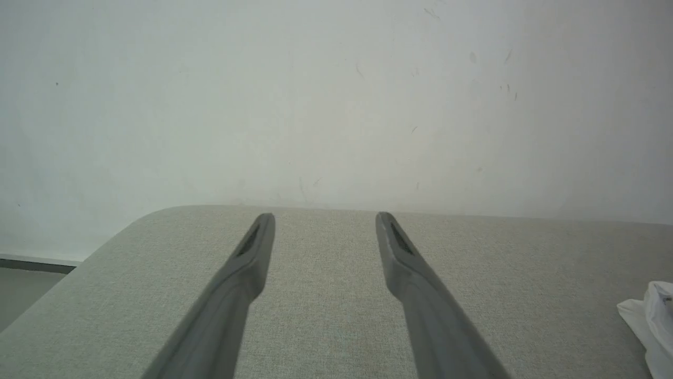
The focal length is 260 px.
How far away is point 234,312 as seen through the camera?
2.66 inches

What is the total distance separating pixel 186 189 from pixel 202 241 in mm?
325

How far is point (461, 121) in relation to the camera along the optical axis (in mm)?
510

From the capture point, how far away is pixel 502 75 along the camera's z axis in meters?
0.464

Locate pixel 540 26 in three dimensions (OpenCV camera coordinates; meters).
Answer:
(0.355, -0.275, 0.422)

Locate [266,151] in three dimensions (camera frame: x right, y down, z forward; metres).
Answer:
(-0.152, -0.074, 0.573)

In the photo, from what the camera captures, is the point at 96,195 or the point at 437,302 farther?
the point at 96,195

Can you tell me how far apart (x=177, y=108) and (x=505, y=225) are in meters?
0.665

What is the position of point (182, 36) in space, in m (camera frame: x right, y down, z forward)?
(-0.287, -0.280, 0.473)

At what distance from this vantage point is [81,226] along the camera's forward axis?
2.358 feet

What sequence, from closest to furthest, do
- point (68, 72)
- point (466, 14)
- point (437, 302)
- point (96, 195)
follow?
point (437, 302) → point (466, 14) → point (68, 72) → point (96, 195)

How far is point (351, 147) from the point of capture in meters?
0.553

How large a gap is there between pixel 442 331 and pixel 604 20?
64.9 centimetres

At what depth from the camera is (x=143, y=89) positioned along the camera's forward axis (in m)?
0.525

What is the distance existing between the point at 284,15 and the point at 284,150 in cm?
25.5

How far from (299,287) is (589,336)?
0.286 meters

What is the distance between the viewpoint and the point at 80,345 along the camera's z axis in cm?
22.9

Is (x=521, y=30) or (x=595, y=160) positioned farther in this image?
(x=595, y=160)

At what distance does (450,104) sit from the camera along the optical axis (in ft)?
1.629

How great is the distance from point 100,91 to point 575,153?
1.017 m

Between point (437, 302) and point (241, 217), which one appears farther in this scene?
point (241, 217)

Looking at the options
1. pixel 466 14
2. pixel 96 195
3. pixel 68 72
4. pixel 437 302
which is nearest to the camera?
pixel 437 302

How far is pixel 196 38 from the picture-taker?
18.61 inches
